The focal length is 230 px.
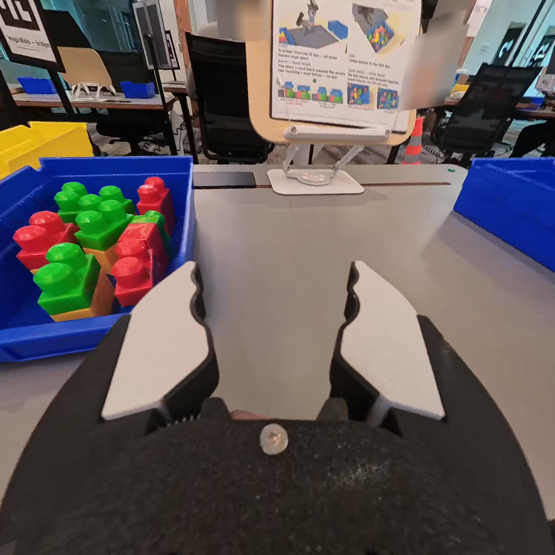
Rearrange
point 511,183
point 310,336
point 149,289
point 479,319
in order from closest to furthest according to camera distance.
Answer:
point 149,289
point 310,336
point 479,319
point 511,183

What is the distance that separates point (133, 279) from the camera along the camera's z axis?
21.0cm

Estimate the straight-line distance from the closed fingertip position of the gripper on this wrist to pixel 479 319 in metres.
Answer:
0.294

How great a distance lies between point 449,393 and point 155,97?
2.938 metres

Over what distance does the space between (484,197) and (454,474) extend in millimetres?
569

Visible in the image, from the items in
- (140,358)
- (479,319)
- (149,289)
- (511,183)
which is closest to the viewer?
(140,358)

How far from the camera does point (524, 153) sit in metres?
2.968

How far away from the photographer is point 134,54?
206.7 cm

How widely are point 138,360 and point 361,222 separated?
0.458 meters

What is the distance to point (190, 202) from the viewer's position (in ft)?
0.933

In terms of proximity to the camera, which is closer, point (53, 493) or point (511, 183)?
point (53, 493)

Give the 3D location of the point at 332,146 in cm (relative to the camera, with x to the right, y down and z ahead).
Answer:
(90.1, -215.6, 383.0)

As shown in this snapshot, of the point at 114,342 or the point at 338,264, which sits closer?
the point at 114,342

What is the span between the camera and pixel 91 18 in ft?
12.796

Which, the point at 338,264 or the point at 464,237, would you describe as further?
the point at 464,237

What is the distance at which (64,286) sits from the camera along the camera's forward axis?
202 mm

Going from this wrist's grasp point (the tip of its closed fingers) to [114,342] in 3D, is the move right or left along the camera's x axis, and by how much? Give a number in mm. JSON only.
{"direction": "left", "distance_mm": 52}

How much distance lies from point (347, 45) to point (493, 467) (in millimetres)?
603

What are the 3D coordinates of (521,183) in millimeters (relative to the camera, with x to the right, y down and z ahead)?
(399, -153, 380)

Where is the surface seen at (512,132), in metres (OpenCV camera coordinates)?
(4.494, -2.765, 4.450)

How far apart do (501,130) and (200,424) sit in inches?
132.16

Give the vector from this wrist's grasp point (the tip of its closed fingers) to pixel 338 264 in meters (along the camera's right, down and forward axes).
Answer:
(0.093, -0.010, 0.210)

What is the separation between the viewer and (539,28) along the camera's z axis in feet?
13.204

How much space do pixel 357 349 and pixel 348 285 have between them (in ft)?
0.178

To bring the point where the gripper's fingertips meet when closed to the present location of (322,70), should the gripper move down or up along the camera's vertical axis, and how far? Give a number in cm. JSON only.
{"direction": "up", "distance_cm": 37.0}

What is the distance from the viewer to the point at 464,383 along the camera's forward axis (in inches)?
2.52

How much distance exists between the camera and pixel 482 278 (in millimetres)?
345
